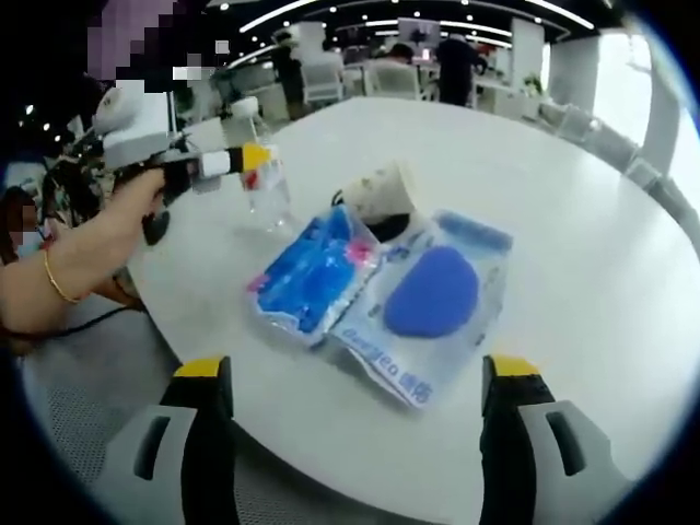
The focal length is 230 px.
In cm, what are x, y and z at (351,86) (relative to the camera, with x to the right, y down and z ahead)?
(-4.8, -262.1, 284.8)

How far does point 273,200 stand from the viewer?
0.268m

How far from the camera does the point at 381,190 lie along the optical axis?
0.246 metres

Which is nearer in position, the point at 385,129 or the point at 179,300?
the point at 179,300

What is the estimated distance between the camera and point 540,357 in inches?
6.09

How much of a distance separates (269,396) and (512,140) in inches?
31.22

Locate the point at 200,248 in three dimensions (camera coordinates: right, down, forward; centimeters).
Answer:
(-24.4, -1.5, 30.9)

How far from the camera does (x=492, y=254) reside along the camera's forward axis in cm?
22.6

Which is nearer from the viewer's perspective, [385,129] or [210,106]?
[385,129]

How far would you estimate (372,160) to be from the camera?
0.430m

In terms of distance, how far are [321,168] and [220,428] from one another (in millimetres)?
440

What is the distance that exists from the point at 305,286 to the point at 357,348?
8.0 cm

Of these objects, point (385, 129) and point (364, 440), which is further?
point (385, 129)

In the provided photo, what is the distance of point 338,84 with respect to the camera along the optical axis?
2203 mm

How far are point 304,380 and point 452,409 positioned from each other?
0.126 metres

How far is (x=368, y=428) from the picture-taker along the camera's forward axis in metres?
0.145

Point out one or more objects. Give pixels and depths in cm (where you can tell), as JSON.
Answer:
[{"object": "round white table", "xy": [568, 197]}, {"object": "grey floor", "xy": [88, 427]}, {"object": "tipped white cup", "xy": [383, 188], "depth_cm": 24.4}]

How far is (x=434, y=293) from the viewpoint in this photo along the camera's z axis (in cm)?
20.8
